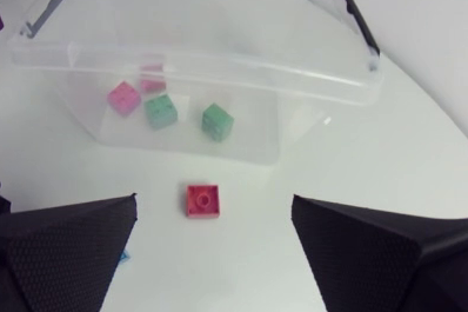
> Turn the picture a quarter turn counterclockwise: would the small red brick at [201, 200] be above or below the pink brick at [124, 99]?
Above.
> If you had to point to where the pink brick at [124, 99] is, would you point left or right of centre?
Left.
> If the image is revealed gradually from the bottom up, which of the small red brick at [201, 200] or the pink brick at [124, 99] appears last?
The pink brick.
